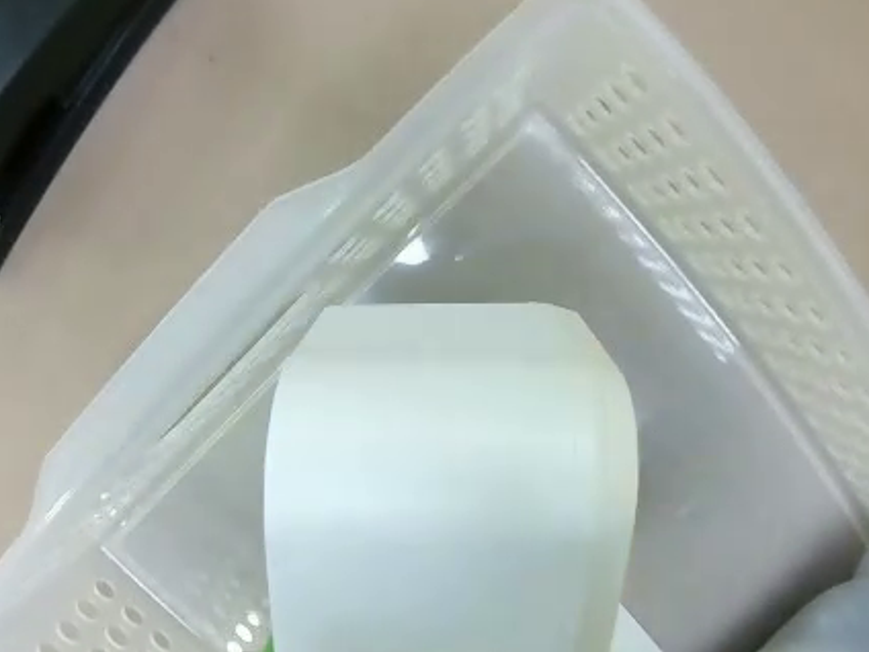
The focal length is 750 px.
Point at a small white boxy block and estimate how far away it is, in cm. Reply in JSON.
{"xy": [445, 499], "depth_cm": 8.0}
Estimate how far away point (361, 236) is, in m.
0.20
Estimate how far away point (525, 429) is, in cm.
8.0
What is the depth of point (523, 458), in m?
0.08
